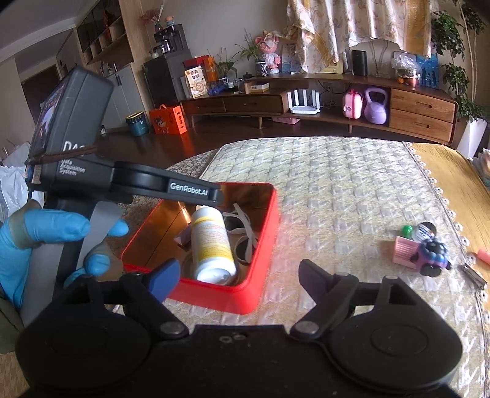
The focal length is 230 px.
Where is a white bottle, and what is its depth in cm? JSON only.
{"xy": [215, 265], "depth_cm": 22.6}
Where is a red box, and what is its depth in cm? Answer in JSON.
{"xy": [152, 245], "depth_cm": 34.5}
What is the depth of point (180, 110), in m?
2.178
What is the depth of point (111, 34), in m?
2.043
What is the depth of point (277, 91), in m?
1.669
